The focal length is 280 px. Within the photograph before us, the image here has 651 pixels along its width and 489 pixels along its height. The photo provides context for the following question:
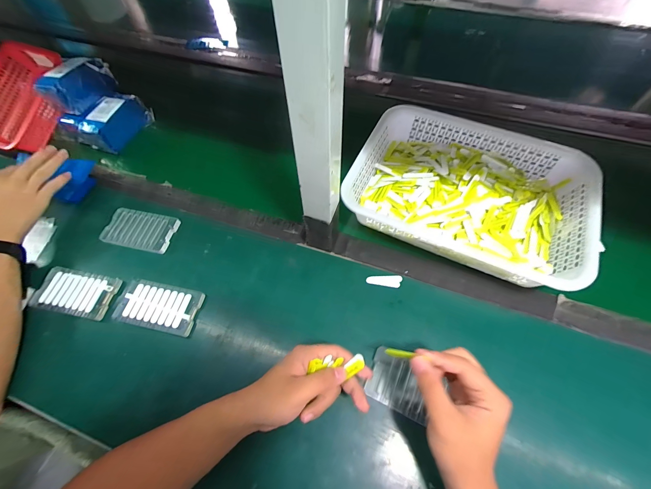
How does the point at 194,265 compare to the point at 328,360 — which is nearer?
the point at 328,360

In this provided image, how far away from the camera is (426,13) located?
91.9 cm

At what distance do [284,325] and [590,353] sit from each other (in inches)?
16.98

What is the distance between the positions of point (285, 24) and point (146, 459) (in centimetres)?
45.1

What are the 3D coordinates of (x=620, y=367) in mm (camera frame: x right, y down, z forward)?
(406, 170, 390)

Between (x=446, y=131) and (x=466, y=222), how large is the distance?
0.648 ft

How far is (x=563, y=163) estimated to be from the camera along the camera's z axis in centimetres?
47.5

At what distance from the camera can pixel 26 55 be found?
2.054 feet

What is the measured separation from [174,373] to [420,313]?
37.3 cm

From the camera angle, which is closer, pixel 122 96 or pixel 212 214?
pixel 212 214

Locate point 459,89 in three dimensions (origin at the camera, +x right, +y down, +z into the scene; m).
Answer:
(0.320, -0.369, 0.675)

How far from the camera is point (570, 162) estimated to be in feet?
1.53

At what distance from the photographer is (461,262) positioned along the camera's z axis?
0.45m

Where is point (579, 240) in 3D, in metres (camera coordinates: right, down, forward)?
(0.364, -0.006, 0.405)

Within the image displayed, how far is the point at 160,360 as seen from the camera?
0.41 m

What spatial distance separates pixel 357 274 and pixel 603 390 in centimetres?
36.1

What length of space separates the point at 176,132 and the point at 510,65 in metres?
1.14

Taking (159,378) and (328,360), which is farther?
(159,378)

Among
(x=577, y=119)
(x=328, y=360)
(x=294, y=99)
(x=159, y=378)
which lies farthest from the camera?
(x=577, y=119)

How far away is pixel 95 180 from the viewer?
55.9 cm

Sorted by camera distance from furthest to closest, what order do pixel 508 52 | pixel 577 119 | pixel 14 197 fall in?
pixel 508 52 → pixel 577 119 → pixel 14 197

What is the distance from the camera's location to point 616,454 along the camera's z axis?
1.140 feet

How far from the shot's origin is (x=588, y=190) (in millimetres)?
441
